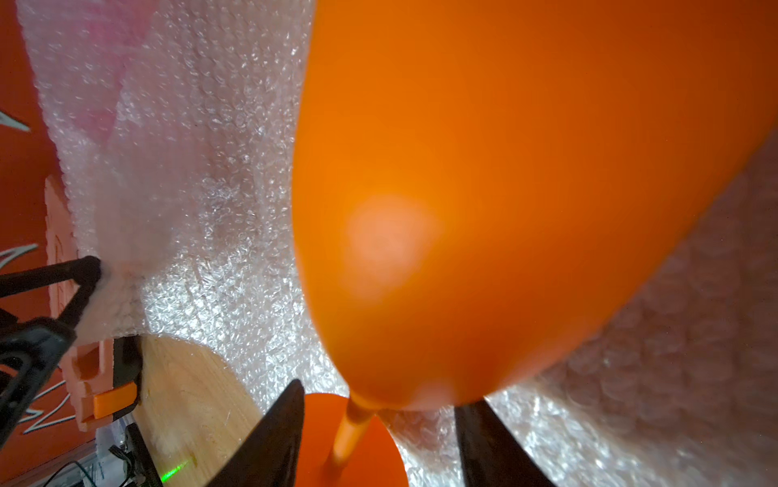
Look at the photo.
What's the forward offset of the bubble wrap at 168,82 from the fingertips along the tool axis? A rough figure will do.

0.16 m.

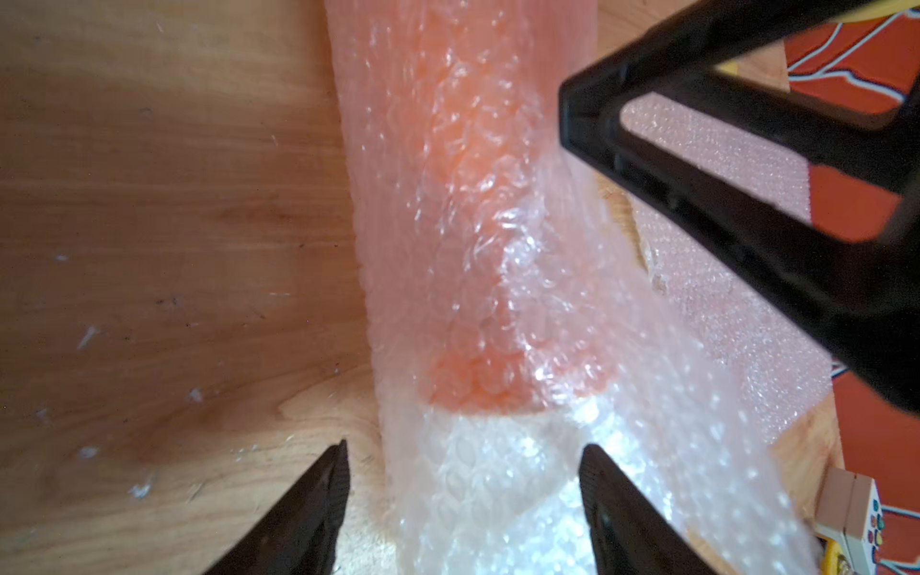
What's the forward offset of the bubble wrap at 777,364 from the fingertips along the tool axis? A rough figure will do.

0.20 m.

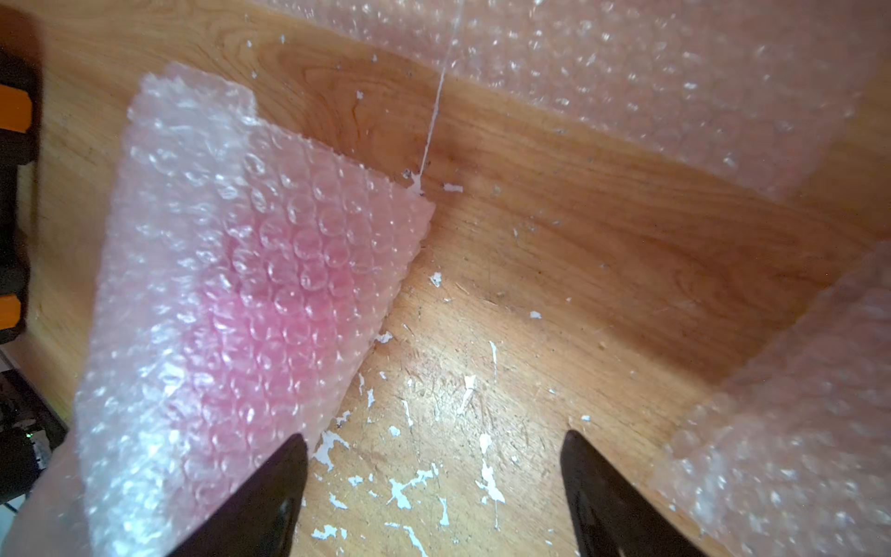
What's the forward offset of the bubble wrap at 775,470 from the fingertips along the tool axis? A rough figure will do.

0.01 m.

